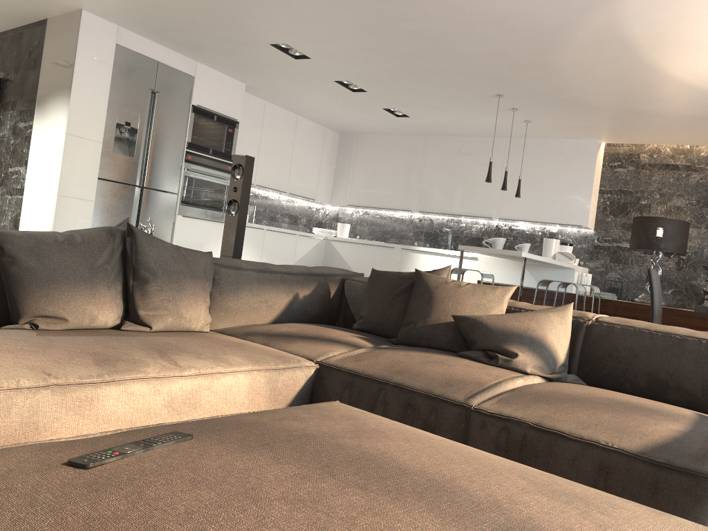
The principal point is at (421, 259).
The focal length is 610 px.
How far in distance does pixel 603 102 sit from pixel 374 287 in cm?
367

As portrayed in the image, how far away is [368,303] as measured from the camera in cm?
294

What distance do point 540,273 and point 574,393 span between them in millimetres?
5059

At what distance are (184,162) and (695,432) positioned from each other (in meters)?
5.57

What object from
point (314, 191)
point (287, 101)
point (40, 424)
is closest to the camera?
point (40, 424)

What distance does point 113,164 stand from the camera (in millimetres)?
5395

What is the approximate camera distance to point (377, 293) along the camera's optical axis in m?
2.94

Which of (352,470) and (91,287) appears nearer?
(352,470)

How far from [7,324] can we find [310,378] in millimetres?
1008

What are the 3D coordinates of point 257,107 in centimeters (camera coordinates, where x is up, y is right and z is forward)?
(181, -194, 724)

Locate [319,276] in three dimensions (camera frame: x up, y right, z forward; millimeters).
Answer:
(-88, -537, 3210)

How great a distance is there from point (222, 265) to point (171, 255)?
458 mm

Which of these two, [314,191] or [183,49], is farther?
[314,191]

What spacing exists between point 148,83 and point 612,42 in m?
4.08

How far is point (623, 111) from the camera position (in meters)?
5.86

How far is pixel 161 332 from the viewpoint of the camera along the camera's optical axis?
2.18 m

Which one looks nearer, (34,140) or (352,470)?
(352,470)

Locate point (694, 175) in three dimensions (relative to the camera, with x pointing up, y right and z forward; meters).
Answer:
(0.95, 3.12, 6.93)

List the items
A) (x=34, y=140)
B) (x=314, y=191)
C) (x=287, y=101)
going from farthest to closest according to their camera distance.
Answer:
(x=314, y=191), (x=287, y=101), (x=34, y=140)

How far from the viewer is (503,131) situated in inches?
288

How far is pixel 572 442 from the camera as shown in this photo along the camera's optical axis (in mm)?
1632

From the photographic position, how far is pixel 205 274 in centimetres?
246

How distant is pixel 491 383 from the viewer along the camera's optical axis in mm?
2031
